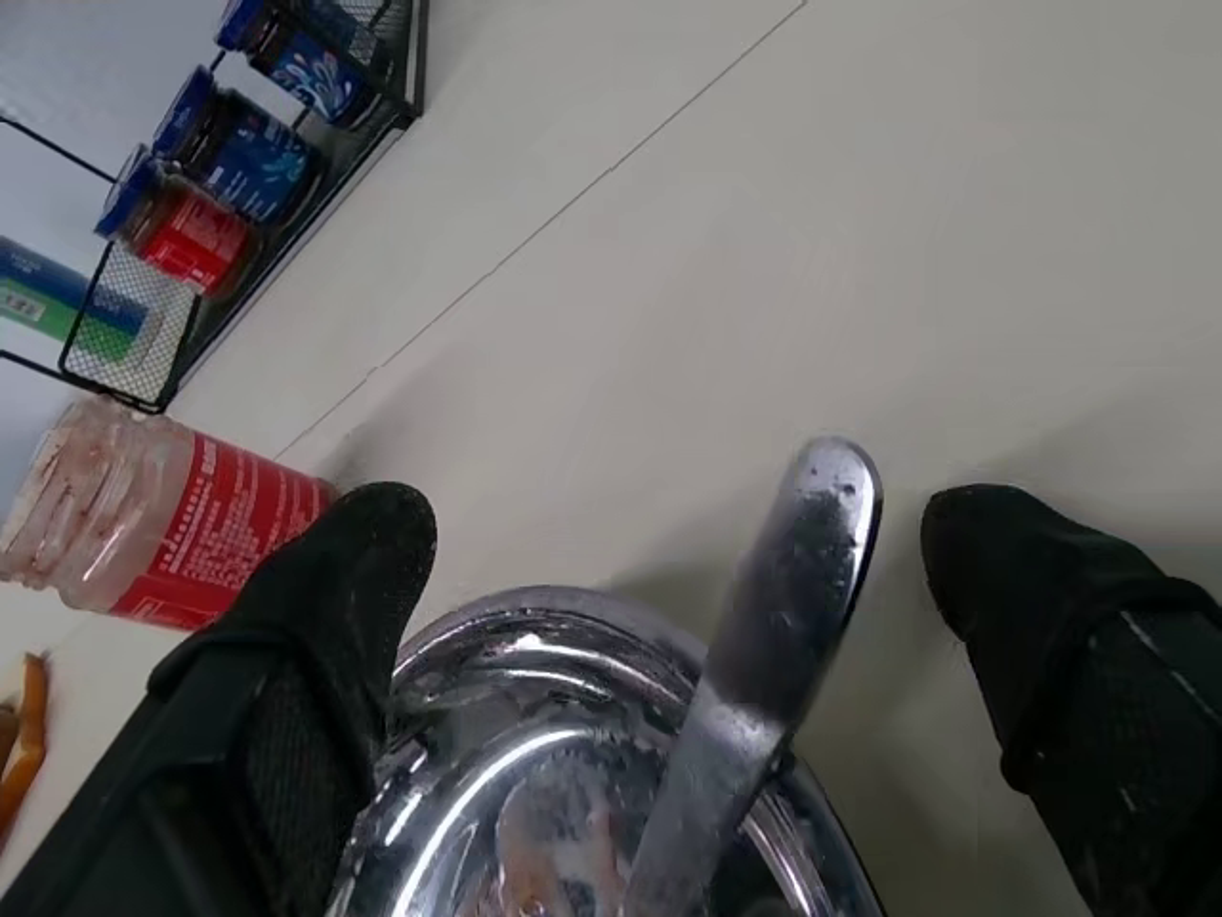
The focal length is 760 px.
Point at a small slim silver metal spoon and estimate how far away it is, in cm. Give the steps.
Location: (795, 591)
Edge pixels: (704, 667), (808, 705)
Size in the image = sqrt((808 - 704)^2 + (705 - 667)^2) = 111 px
True size: about 1.2 cm
Distance from the camera = focal length * true size / size in the image = 760 * 1.2 / 111 = 8.2 cm
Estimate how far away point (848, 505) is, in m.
0.076
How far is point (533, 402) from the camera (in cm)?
19.8
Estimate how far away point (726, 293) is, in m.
0.163
